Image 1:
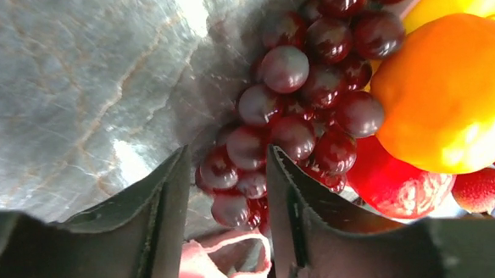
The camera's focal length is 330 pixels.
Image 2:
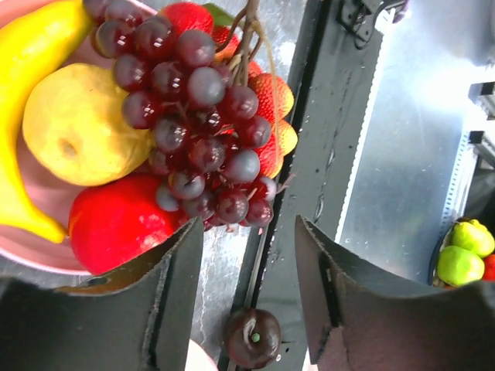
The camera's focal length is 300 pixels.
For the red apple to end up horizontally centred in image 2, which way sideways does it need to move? right
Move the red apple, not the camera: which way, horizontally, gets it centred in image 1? left
